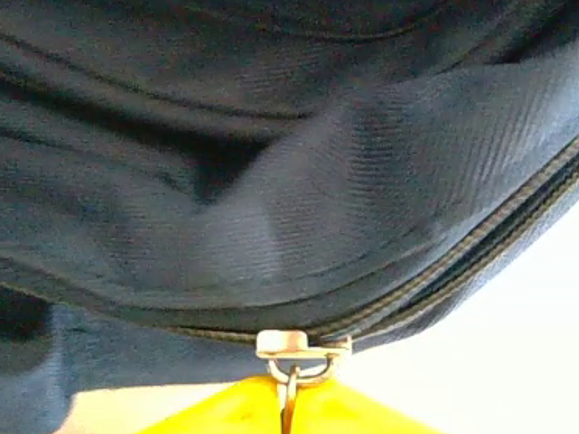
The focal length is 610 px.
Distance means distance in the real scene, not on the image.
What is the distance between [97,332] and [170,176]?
0.142ft

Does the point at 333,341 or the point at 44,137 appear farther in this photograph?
the point at 44,137

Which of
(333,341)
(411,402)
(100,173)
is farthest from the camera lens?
(411,402)

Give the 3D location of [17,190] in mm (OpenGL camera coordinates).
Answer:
(-62, 6, -139)

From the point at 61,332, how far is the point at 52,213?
33 mm

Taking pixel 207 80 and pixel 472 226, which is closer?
pixel 472 226

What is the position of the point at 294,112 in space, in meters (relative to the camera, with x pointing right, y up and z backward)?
(0.001, 0.027, -0.158)

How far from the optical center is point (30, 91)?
0.15 meters

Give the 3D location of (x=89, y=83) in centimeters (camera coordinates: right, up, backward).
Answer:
(-4.9, 3.3, -14.7)

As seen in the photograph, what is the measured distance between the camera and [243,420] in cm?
8.0

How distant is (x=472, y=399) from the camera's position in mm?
214

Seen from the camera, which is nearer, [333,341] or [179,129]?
[333,341]

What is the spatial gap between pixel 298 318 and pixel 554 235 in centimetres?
16.0

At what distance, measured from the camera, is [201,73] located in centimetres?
15.5

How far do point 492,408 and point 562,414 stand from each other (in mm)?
29

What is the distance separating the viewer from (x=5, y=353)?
0.484 ft

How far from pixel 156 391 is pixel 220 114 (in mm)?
87

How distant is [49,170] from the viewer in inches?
5.56

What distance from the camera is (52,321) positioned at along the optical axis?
15.2 cm

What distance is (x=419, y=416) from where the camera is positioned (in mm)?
208

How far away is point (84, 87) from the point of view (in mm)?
146

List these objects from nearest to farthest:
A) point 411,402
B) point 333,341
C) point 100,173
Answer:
point 333,341 → point 100,173 → point 411,402
